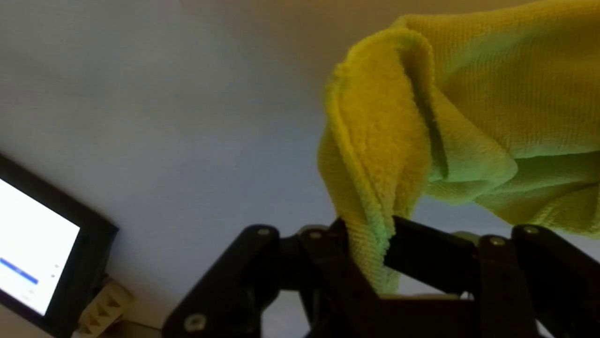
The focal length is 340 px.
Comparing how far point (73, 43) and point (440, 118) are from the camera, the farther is point (73, 43).
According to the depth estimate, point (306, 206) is 11.4 in from the camera.
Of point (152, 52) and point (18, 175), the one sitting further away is point (18, 175).
